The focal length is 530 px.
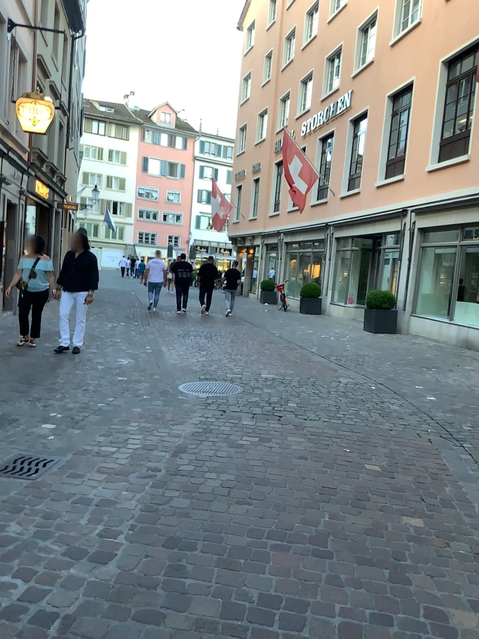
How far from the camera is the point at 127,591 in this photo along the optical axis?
2.04 meters

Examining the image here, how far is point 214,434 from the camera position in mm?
4094

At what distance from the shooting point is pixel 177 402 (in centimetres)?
495

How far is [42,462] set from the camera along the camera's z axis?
327cm

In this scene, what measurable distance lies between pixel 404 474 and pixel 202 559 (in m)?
1.81

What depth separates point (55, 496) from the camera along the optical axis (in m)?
2.80

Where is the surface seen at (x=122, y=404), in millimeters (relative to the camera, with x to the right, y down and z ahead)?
(-1028, 812, 4707)

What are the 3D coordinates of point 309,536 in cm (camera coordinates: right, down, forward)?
(34, 108, 258)

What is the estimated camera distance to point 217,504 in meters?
2.86

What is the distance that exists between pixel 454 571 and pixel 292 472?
1.22 m

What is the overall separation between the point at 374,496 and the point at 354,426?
1.47m

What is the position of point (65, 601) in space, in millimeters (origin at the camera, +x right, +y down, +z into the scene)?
(-637, 1060, 1954)

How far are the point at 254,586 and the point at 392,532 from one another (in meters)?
0.93

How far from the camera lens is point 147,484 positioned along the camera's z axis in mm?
3051

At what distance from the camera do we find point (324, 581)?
2205 mm

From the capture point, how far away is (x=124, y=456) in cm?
347
